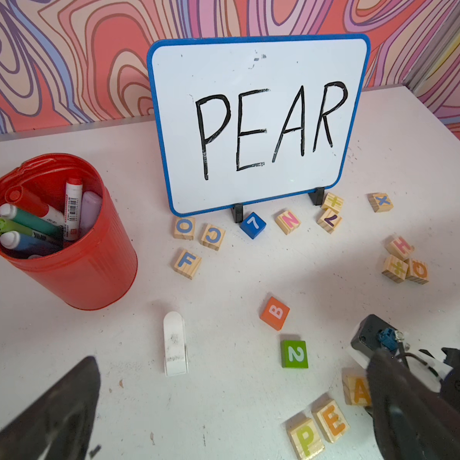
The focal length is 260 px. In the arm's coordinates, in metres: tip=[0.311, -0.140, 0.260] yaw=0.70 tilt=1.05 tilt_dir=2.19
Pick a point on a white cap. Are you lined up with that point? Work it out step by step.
White cap: pixel (11, 237)
Where the gripper would land if lowered vertically: (193, 395)
Offset right in the picture ≈ -0.172 m
Offset up in the picture ≈ 0.107 m
Picture right, in the arm's axes = (cos(yaw), sin(yaw)) = (cos(0.70), sin(0.70)) = (0.765, 0.644)
Picture up, in the arm's axes = (-sin(yaw), cos(yaw)) = (-0.644, 0.765)
Move = offset right · picture right + offset up · picture up = -0.172 · (0.765, 0.644) + 0.107 · (-0.644, 0.765) = (-0.200, -0.029) m
Target = tip + move = (0.311, -0.140) + (-0.200, -0.029) = (0.111, -0.169) m
Distance to move = √((-0.200)² + (-0.029)²) = 0.202 m
Lined up (within 0.02 m)? 0.202 ≥ 0.02, so no
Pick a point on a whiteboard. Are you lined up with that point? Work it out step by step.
Whiteboard: pixel (228, 161)
Where the gripper would land if lowered vertically: (193, 395)
Offset right in the picture ≈ 0.032 m
Offset up in the picture ≈ 0.269 m
Picture right, in the arm's axes = (cos(yaw), sin(yaw)) = (cos(0.70), sin(0.70)) = (0.765, 0.644)
Picture up, in the arm's axes = (-sin(yaw), cos(yaw)) = (-0.644, 0.765)
Move = offset right · picture right + offset up · picture up = 0.032 · (0.765, 0.644) + 0.269 · (-0.644, 0.765) = (-0.149, 0.226) m
Target = tip + move = (0.311, -0.140) + (-0.149, 0.226) = (0.162, 0.086) m
Distance to move = √((-0.149)² + 0.226²) = 0.271 m
Lined up (within 0.02 m)? 0.271 ≥ 0.02, so no
